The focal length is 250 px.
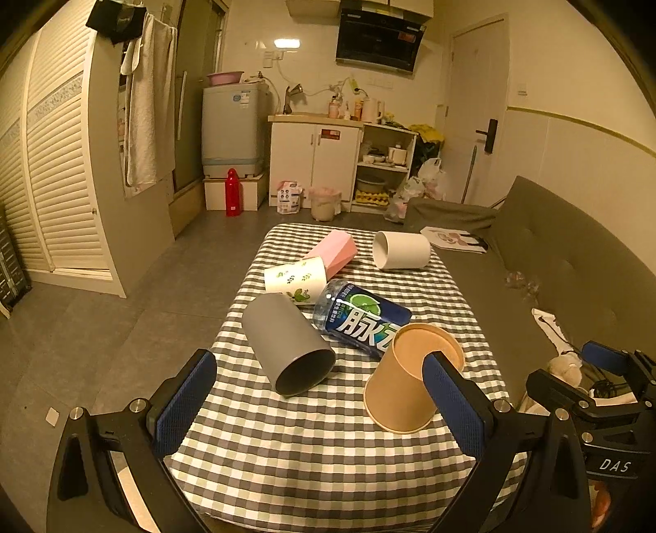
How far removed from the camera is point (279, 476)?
172 mm

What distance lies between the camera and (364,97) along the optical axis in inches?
72.92

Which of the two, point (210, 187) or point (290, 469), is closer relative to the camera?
point (290, 469)

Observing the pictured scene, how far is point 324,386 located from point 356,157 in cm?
196.2

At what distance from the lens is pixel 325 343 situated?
0.785 ft

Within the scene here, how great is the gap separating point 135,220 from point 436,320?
1372 mm

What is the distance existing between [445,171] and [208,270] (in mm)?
2019

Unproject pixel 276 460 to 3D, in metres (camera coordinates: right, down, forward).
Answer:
(-0.039, 0.164, 0.185)

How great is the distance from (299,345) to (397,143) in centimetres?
228.8

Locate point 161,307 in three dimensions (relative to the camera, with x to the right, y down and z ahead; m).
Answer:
(-0.725, 0.125, 1.002)

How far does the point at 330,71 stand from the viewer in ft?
5.596

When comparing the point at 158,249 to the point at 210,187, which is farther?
the point at 210,187

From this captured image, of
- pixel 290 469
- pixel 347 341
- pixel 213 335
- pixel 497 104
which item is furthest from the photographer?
pixel 497 104

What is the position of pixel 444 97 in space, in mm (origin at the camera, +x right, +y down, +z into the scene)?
(1200, -1741, 1707)

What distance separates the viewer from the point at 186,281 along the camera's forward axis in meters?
1.180

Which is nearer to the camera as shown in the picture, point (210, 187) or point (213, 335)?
point (213, 335)

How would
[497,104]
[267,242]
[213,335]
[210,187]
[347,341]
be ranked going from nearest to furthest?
[347,341], [267,242], [213,335], [497,104], [210,187]

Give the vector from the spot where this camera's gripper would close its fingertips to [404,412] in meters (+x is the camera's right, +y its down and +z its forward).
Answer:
(0.080, 0.087, 0.070)

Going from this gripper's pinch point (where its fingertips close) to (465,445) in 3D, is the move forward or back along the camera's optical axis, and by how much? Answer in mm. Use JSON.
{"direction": "back", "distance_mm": 70}

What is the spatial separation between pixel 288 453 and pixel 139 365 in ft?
2.845

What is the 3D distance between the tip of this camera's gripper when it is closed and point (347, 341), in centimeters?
18.2

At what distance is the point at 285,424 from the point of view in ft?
0.718

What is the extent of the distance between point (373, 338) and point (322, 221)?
1.712m

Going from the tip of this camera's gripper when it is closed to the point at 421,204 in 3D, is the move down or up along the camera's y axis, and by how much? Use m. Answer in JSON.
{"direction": "up", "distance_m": 0.418}

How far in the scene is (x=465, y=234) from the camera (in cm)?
117.6

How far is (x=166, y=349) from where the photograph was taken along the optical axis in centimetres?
83.0

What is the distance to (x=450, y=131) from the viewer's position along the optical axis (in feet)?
5.604
